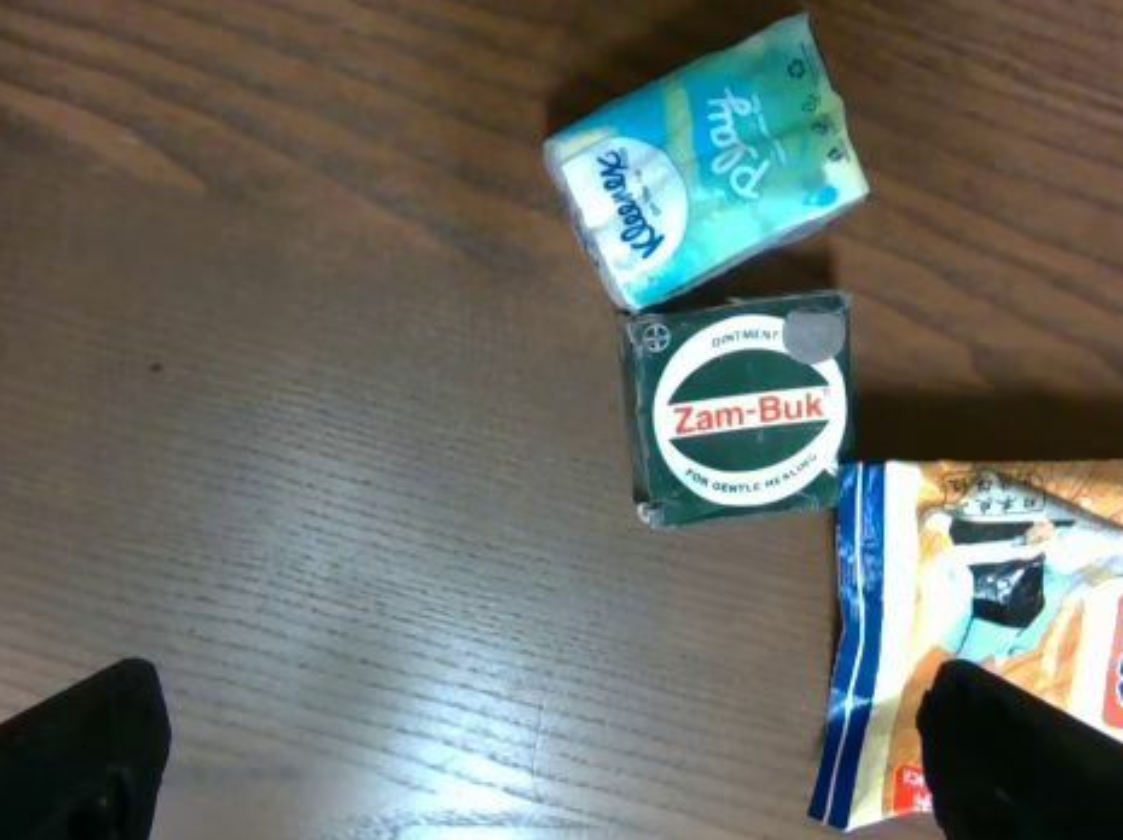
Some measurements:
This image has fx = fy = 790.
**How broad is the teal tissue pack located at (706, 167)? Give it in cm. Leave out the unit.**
5.0

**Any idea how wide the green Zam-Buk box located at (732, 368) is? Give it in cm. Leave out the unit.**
6.3

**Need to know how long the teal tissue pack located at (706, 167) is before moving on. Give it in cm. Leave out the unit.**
7.6

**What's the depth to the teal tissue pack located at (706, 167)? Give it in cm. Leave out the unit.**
20.2

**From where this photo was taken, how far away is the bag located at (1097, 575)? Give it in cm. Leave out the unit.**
24.8

